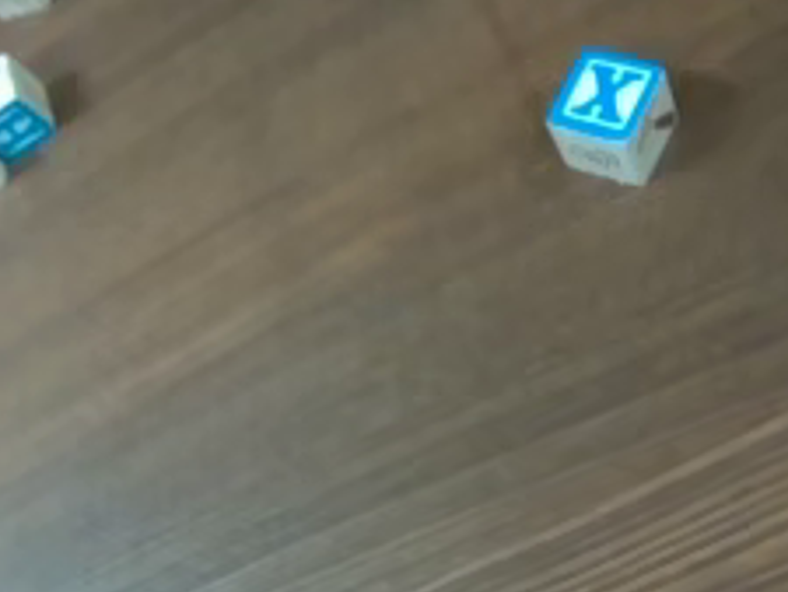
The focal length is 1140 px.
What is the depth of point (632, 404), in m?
0.358
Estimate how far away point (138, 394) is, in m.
0.449
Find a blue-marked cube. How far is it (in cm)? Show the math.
Pixel: (618, 96)
Edges: (593, 174), (632, 58)
Size in pixels = sqrt((632 - 593)**2 + (174 - 58)**2) = 122 px
Physical size ~ 3.9 cm
Depth = focal length * physical size / size in pixels = 1140 * 3.9 / 122 = 36.4 cm
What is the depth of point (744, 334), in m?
0.350
